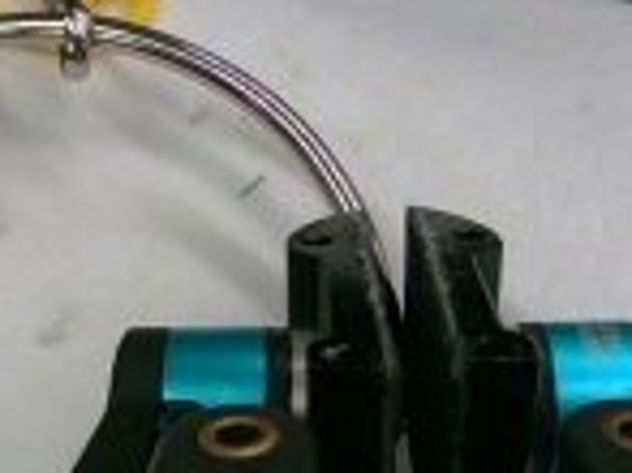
Q: The surface at (131, 466) closer than the surface at (552, 247)?
A: yes
Q: What's the camera depth reading for the surface at (66, 341)? Tell me briefly.
A: 11 centimeters or so.
Q: How far into the scene is the surface at (19, 23), counting from the camera? Tell me briefly.
A: Maybe 13 centimeters.
Q: Quick check: how far is the surface at (131, 466) from the surface at (66, 341)? Tell me briefly.
A: 4 centimeters or so.
Q: need distance the surface at (62, 6) to the surface at (552, 247)
Tell me briefly.
A: 8 centimeters or so.
Q: What depth does the camera see the surface at (62, 6) at? Tell me briefly.
A: Looks like 14 centimeters.
Q: Find the distance between the surface at (2, 58) and the surface at (19, 23). Tell me briefly.
A: 1 centimeter or so.
Q: How far does the camera sit from the surface at (251, 217)? Answer in a sentence.
A: I'd say 12 centimeters.
